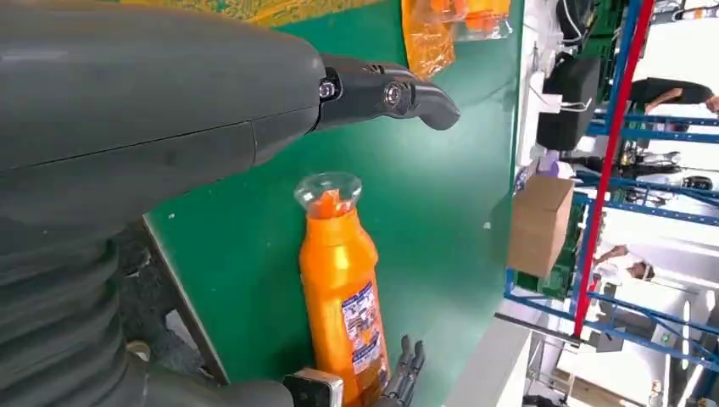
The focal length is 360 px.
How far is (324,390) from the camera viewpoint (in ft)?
1.103

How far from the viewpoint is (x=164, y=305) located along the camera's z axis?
105.2 centimetres

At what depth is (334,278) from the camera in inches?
13.08

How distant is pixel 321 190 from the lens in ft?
1.077

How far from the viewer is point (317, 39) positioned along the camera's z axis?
0.334 meters

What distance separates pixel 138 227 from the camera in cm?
25.5

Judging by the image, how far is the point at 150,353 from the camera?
1.051m

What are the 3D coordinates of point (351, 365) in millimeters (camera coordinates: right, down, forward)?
(-14, 164, 370)

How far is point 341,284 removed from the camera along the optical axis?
13.14 inches

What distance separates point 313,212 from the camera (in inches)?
12.93
